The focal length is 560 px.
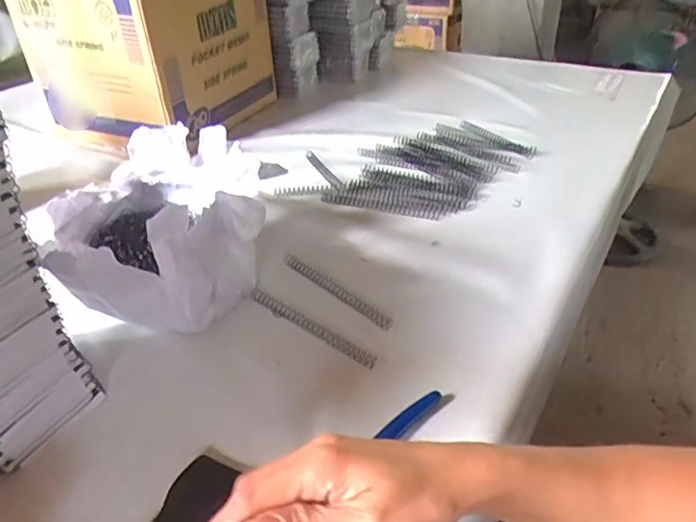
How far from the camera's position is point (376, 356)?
492 mm

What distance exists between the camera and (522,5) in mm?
1510

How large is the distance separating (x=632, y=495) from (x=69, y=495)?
1.204ft

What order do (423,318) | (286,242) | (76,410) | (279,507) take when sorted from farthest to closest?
(286,242) > (423,318) > (76,410) > (279,507)

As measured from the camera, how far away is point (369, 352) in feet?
1.62

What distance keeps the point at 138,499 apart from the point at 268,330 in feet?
0.61

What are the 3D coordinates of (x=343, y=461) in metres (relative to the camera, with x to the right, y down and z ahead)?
(-0.002, 0.095, 0.263)

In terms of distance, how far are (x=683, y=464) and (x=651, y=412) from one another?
4.478 ft

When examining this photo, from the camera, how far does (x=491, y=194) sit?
730 millimetres

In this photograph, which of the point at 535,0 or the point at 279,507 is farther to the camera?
the point at 535,0

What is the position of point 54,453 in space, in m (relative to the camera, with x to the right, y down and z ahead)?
(-0.228, 0.149, 0.429)

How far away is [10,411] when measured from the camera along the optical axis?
1.327 feet

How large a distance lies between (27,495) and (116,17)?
0.62 m

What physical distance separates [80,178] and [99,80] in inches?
6.36

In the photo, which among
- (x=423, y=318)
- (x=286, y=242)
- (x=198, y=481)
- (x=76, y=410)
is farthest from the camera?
(x=286, y=242)

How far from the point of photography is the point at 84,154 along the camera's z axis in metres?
0.89

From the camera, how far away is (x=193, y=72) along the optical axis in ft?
2.78

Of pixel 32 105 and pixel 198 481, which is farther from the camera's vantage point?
pixel 32 105

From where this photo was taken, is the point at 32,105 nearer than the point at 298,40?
Yes

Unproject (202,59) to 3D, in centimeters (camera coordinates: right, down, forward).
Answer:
(-22.4, -30.9, 85.5)

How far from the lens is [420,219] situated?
68.3 centimetres

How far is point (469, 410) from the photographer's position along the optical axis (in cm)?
43.6

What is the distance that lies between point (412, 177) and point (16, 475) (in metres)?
0.55
